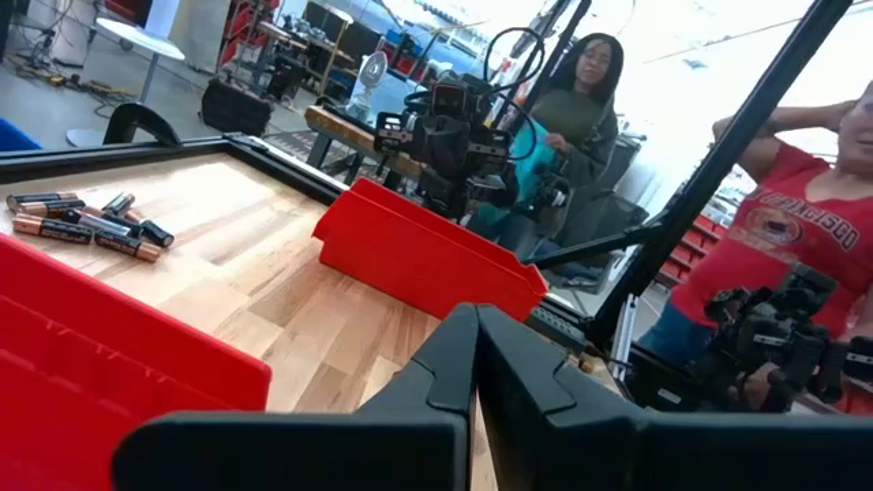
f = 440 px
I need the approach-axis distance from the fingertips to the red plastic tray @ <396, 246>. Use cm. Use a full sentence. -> The gripper's remaining advance to be level with the red plastic tray @ <396, 246> is 41.5 cm.
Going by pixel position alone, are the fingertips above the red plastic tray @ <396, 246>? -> No.
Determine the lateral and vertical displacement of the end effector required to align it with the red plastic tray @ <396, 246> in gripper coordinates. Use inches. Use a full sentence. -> The in-plane displacement from the gripper axis to the red plastic tray @ <396, 246> amounts to 2.5 in left and 5.0 in down.
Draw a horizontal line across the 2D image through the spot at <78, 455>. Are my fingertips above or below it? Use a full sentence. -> The fingertips appear above the spot at <78, 455> in the 2D image.
